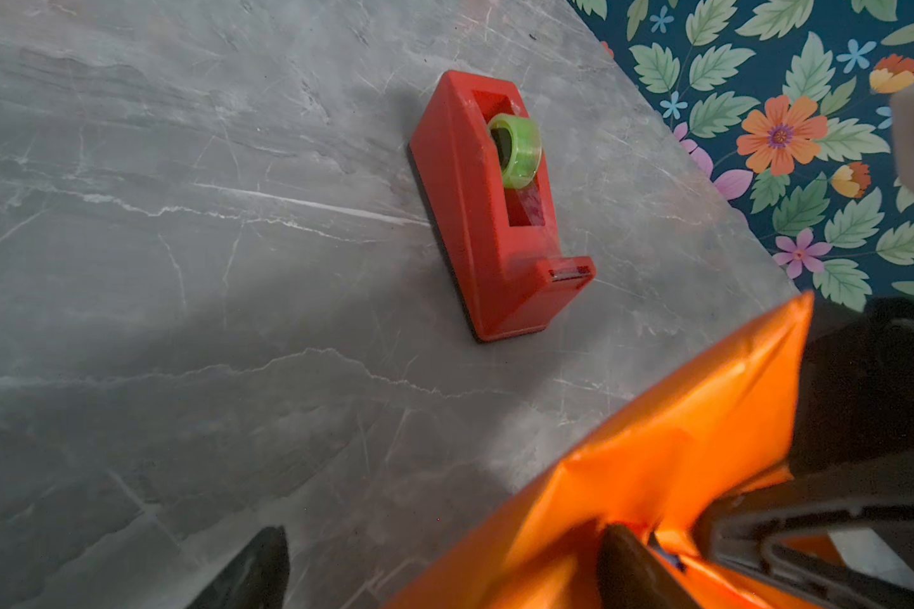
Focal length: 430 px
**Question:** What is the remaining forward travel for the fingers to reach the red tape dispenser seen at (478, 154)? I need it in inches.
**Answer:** 7.9

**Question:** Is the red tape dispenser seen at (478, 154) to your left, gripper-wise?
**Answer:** No

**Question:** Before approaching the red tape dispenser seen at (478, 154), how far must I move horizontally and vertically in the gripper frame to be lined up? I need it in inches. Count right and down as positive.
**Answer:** 0.6, -1.9

